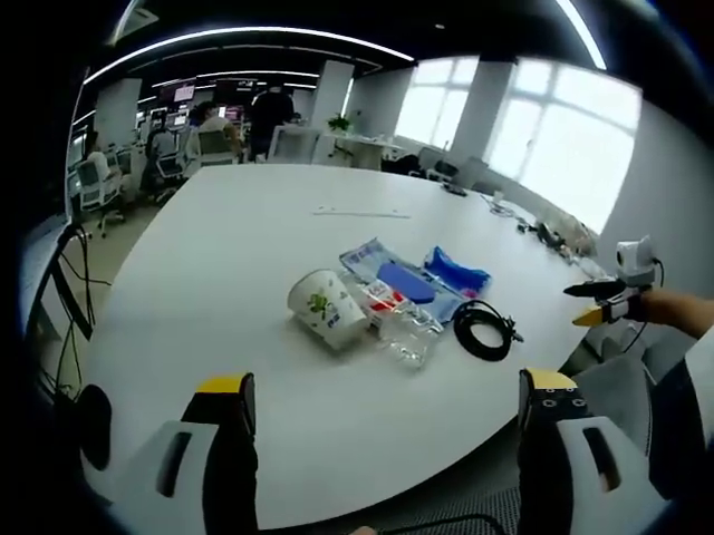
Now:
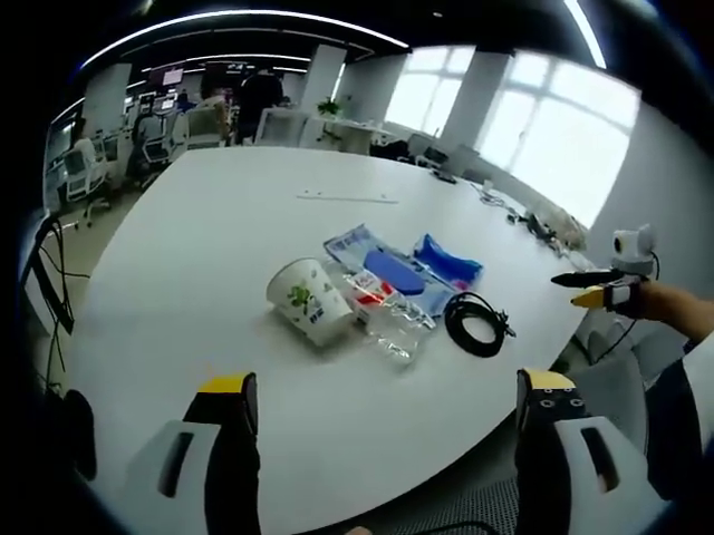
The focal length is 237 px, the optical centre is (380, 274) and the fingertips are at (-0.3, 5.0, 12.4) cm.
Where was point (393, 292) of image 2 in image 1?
[403, 300]
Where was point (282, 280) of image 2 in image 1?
[302, 289]
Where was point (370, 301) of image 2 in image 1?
[382, 308]
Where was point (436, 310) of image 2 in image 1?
[445, 316]
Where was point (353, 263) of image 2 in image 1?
[366, 274]
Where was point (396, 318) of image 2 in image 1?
[406, 323]
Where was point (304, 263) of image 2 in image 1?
[321, 274]
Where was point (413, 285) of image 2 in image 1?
[424, 295]
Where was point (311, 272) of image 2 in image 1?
[328, 281]
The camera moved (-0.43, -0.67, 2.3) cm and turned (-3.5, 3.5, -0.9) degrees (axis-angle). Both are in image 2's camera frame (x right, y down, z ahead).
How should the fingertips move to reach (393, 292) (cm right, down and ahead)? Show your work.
Same point in image 1: (403, 300)
Lens distortion: small
Corrected for the turn = (403, 300) rotated by (3.5, -3.5, 0.9) degrees = (388, 286)
Disparity in y = 286 - 292 = -6 px, too small to triangulate
Depth by eye ~ 27.1 cm
Right of the camera = (x - centre x) * depth / focal length = (393 - 380) * 27.1 / 237 = 1.5 cm
Down from the camera = (y - centre y) * depth / focal length = (292 - 274) * 27.1 / 237 = 2.1 cm
From the fingertips = (right, down, depth) - fingertips = (1.5, 2.1, 27.1) - (-0.3, 5.0, 12.4) = (1.8, -2.9, 14.7) cm
If I closed now, would that point be between the fingertips? no
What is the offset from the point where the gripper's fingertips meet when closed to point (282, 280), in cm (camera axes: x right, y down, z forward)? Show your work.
Same point in image 1: (302, 289)
Lens distortion: small
Corrected for the turn = (302, 289) rotated by (3.5, -3.5, 0.9) degrees = (286, 273)
Disparity in y = 273 - 280 = -7 px, too small to triangulate
Depth by eye ~ 23.2 cm
Right of the camera ~ -10.2 cm
Down from the camera ~ 0.6 cm
From the fingertips = (right, down, depth) - fingertips = (-10.2, 0.6, 23.2) - (-0.3, 5.0, 12.4) = (-9.9, -4.4, 10.8) cm
If I closed now, would that point be between the fingertips? no
